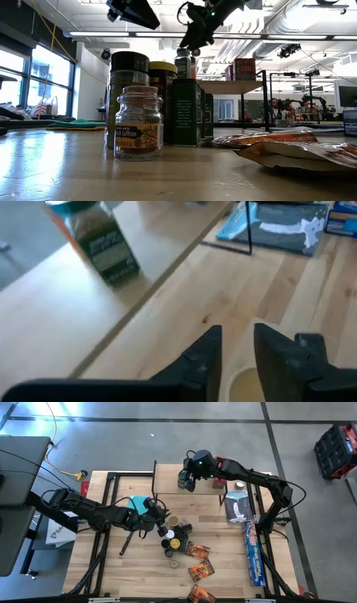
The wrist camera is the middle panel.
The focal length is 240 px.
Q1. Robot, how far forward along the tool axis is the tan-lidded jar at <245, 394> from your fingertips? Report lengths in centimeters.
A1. Approximately 6.8 centimeters

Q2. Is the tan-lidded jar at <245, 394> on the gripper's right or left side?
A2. Right

